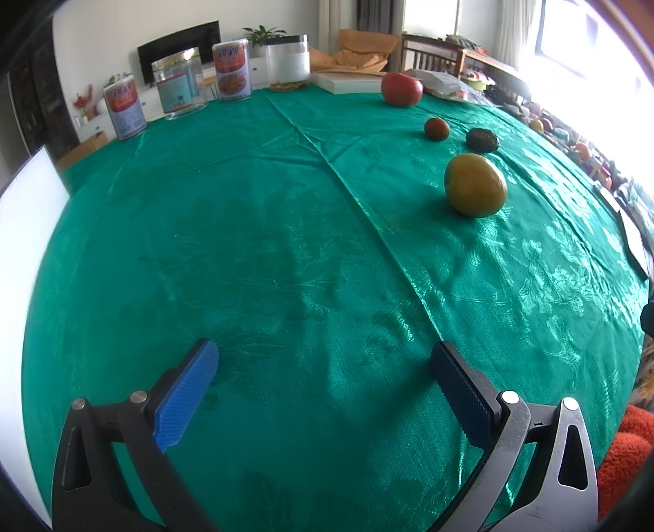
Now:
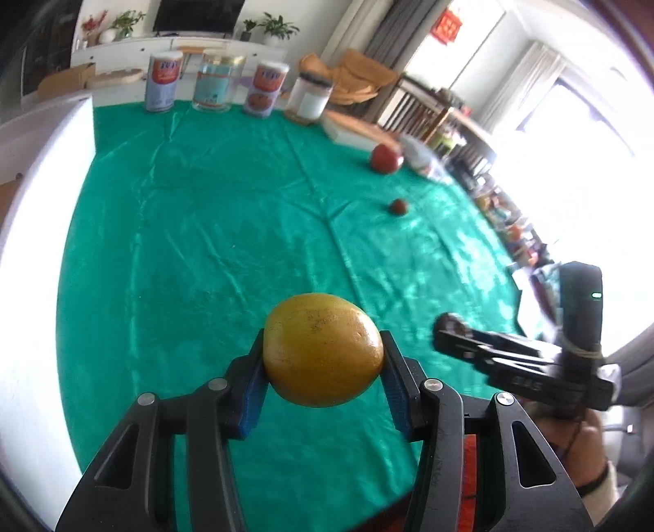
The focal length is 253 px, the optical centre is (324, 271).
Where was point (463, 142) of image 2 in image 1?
[492, 82]
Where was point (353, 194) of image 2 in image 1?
[366, 129]
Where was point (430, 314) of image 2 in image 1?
[533, 266]
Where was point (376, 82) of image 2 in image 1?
[381, 51]
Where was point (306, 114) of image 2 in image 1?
[291, 77]
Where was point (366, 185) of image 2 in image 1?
[383, 119]
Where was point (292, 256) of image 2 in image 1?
[263, 223]
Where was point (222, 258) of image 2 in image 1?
[159, 255]
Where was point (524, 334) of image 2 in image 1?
[643, 271]
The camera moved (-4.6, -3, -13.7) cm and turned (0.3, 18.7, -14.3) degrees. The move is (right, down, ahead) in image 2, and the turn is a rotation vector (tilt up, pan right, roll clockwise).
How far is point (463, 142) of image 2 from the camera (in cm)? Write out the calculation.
In image 1: (492, 82)
Lens distortion: too large to triangulate
Estimated depth: about 180.4 cm
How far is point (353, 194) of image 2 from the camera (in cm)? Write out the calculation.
In image 1: (366, 129)
Lens distortion: too large to triangulate
Estimated depth: about 40.9 cm
